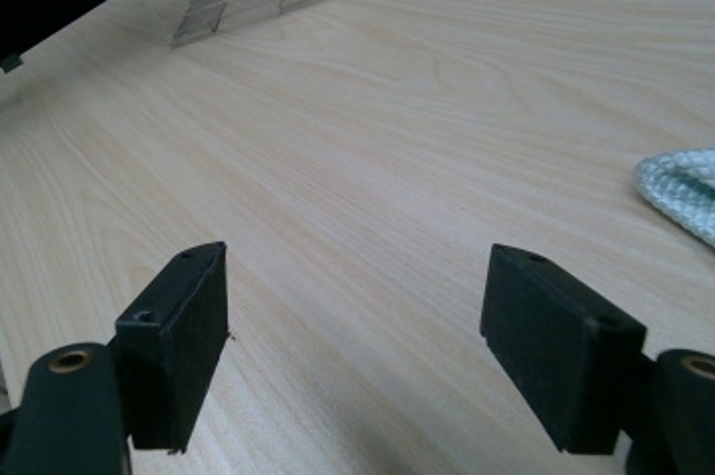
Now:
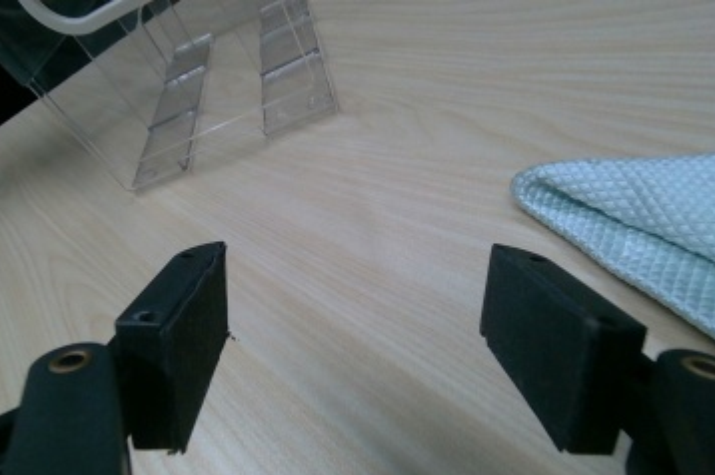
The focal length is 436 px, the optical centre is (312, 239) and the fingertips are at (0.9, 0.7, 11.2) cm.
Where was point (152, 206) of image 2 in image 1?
[193, 150]
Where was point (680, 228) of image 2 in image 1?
out of view
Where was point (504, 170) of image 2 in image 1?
[620, 152]
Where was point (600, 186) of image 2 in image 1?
out of view
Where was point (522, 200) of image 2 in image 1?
[649, 191]
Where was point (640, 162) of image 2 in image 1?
out of view
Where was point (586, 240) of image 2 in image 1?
out of view
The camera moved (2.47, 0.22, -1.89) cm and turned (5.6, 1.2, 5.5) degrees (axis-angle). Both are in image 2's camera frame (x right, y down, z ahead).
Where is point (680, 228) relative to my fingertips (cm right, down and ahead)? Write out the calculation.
Same point in image 1: out of view, so can't triangulate
Estimated depth ≈ 12.2 cm
Right of the camera = (x - centre x) * depth / focal length = (680 - 312) * 12.2 / 436 = 10.3 cm
Down from the camera = (y - centre y) * depth / focal length = (228 - 239) * 12.2 / 436 = -0.3 cm
From the fingertips = (right, down, depth) - fingertips = (10.3, -0.3, 12.2) - (0.9, 0.7, 11.2) = (9.4, -1.0, 1.0) cm
Between the fingers? no
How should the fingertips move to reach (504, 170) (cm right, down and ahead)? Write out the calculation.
Same point in image 1: (620, 152)
Lens distortion: small
Without the rotation = (620, 152) rotated by (-5.6, -1.2, -5.5) degrees = (594, 169)
Shift in x = 594 - 504 = 90 px
Pixels from centre = 594 - 312 = 282 px
Depth = (focal length * move right - pixels from centre * move ahead) / shift = (436 * 2.47 - 282 * (-1.89)) / 90 = (1076.92 - (-532.98)) / 90 = 1609.9 / 90 = 17.9 cm
Right of the camera = (x - centre x) * depth / focal length = (504 - 312) * 17.9 / 436 = 7.9 cm
Down from the camera = (y - centre y) * depth / focal length = (170 - 239) * 17.9 / 436 = -2.8 cm
From the fingertips = (right, down, depth) - fingertips = (7.9, -2.8, 17.9) - (0.9, 0.7, 11.2) = (7.0, -3.5, 6.7) cm
Between the fingers? no
